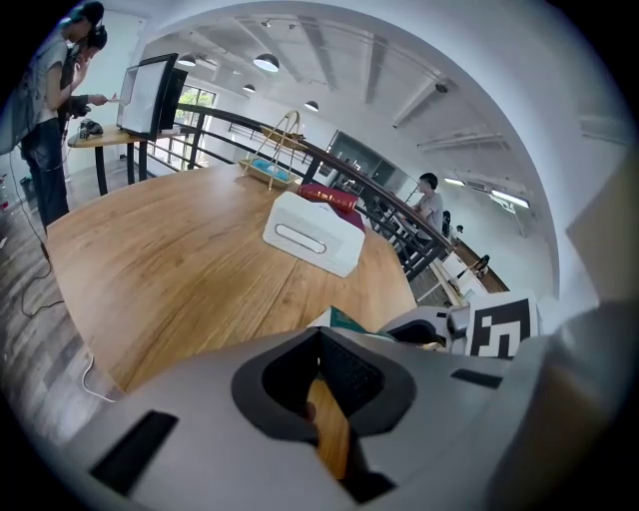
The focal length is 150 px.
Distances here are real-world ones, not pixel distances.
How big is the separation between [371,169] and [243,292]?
21.048 ft

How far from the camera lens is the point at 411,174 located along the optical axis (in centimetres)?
479.9

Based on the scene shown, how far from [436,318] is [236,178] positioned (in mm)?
743

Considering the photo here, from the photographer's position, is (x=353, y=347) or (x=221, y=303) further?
(x=221, y=303)

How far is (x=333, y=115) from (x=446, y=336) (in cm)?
654.8

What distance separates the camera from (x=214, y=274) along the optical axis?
23.1 cm

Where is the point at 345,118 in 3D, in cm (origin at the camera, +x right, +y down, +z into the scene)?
(93.5, -480.9, 421.4)

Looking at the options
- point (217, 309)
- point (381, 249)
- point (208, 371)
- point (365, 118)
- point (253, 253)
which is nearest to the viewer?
point (208, 371)

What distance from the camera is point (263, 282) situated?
0.274 metres

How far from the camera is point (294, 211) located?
316mm

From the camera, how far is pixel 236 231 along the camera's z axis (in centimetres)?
33.5

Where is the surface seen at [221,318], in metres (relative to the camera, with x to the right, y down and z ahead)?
(-0.145, 0.096, 0.190)

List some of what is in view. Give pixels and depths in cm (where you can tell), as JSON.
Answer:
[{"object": "white tissue holder", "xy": [312, 233], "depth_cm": 33.3}, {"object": "wire rack", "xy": [276, 161]}]

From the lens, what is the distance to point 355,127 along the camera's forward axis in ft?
14.257

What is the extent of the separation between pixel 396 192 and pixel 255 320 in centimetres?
663.6

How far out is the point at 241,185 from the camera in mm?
514

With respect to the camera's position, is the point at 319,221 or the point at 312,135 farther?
the point at 312,135

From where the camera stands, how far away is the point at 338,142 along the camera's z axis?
16.268ft
